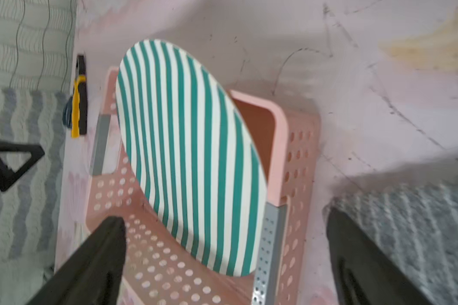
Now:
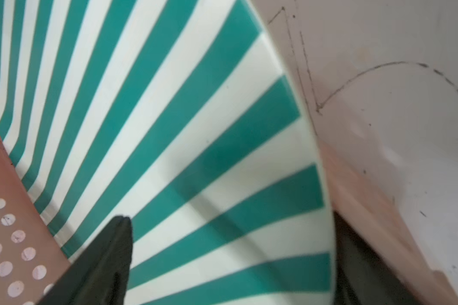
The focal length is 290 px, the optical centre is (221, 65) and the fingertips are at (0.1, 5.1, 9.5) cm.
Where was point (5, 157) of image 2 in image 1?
[152, 213]
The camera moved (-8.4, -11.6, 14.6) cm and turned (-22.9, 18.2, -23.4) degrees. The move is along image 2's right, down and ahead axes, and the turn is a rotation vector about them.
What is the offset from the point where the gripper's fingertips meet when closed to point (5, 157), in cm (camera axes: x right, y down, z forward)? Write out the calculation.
In image 1: (152, 213)
Lens distortion: small, but non-square pixels can throw off triangulation
Estimated depth ≈ 22.1 cm
Right of the camera ≈ -16.5 cm
Down from the camera ≈ 6.5 cm
Offset = (right, down, depth) - fingertips = (-16.5, 6.5, 22.1) - (0.1, 5.1, 9.5) = (-16.6, 1.4, 12.6) cm
Between the fingers? no
